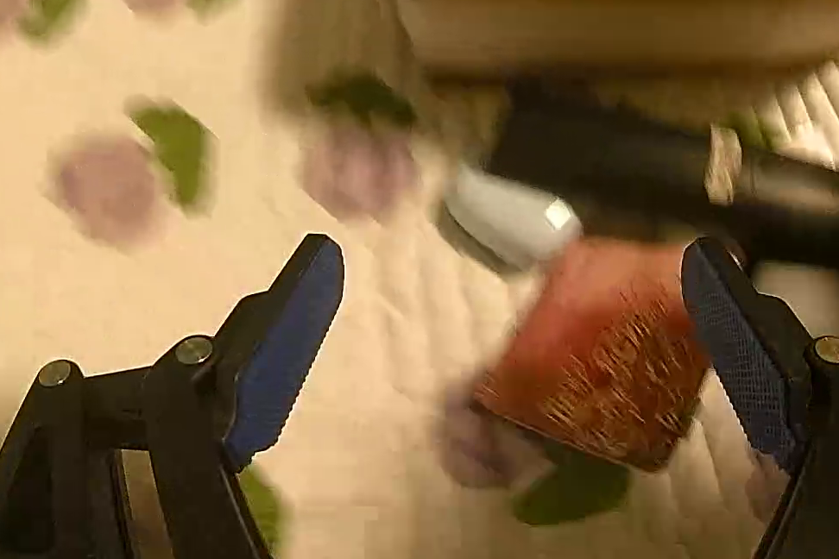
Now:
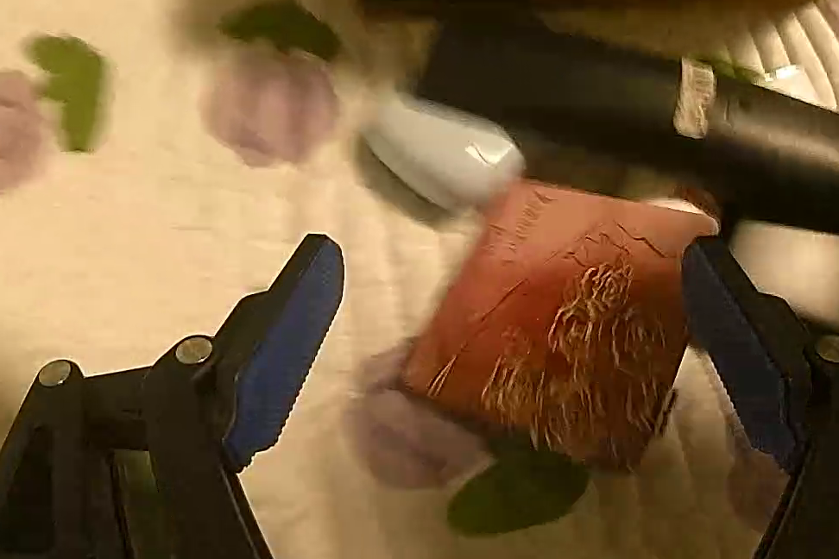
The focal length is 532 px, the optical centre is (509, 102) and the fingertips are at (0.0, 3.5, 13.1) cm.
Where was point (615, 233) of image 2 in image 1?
[654, 274]
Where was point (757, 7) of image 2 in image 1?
[781, 71]
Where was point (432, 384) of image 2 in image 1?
[502, 404]
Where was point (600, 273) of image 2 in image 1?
[642, 307]
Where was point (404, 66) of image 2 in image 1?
[474, 141]
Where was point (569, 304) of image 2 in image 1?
[616, 333]
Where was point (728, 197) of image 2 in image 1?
[750, 242]
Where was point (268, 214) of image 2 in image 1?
[360, 266]
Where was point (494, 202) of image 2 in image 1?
[555, 259]
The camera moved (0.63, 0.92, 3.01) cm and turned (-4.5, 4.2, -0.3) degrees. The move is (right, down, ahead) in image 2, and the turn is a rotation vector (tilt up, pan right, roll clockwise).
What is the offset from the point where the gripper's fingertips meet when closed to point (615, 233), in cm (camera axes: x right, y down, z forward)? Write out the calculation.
In image 1: (654, 274)
Lens distortion: small
With the camera's turn undone = (654, 274) rotated by (4.5, -4.2, 0.3) degrees = (609, 227)
Disparity in x = 609 - 615 = -6 px, too small to triangulate
Depth ≈ 13.3 cm
Right of the camera = (x - centre x) · depth / focal length = (615 - 509) · 13.3 / 532 = 2.7 cm
Down from the camera = (y - centre y) · depth / focal length = (233 - 102) · 13.3 / 532 = 3.3 cm
From the fingertips = (right, down, depth) - fingertips = (2.7, 3.3, 13.3) - (0.0, 3.5, 13.1) = (2.7, -0.2, 0.2) cm
Would closing now pinch that exact spot? maybe
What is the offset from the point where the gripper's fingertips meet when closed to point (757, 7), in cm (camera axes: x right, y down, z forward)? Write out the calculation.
In image 1: (781, 71)
Lens distortion: too large to triangulate
Depth ≈ 22.4 cm
Right of the camera ≈ 11.5 cm
Down from the camera ≈ -4.4 cm
From the fingertips = (right, down, depth) - fingertips = (11.5, -4.4, 22.4) - (0.0, 3.5, 13.1) = (11.5, -7.9, 9.3) cm
Would closing now pinch that exact spot? no
